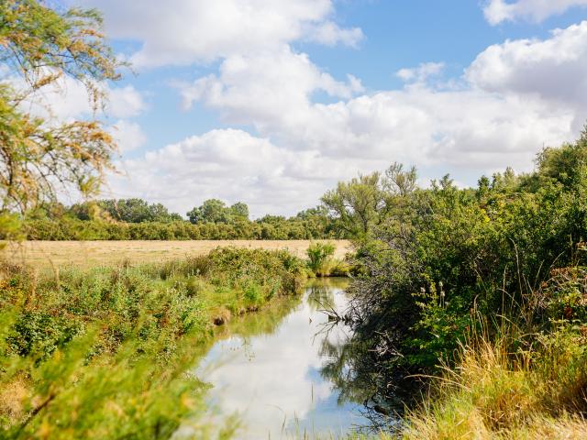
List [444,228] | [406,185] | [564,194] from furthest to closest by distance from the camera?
[406,185], [444,228], [564,194]

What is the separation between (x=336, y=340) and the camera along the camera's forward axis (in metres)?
15.6

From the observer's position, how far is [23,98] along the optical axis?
586 centimetres

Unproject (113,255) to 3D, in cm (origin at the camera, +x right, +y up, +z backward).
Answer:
(-1388, -272, -3931)

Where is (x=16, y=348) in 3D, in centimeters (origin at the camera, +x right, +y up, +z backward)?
(-539, -250, -991)

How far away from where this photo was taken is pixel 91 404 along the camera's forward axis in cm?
195

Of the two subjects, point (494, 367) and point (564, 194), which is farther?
point (564, 194)

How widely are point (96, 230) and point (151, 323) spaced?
26.1 ft

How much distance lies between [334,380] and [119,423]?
35.0ft

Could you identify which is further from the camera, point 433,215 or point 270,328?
point 270,328

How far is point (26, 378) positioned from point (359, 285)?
7.98 m

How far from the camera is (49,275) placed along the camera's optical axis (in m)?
15.8

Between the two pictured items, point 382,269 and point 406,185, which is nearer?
point 382,269

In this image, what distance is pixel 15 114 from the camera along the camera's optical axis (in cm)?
463

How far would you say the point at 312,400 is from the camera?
10.5 m

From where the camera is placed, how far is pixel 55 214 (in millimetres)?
5344

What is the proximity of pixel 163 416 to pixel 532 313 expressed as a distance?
5.28 metres

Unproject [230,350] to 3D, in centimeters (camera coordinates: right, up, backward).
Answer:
(-179, -373, -1458)

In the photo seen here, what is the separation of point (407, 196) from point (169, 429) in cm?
1511

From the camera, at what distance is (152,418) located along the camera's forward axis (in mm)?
1895

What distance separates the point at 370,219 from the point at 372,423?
3074 centimetres

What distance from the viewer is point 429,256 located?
33.9 ft

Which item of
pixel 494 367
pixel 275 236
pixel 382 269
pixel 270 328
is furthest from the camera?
pixel 275 236
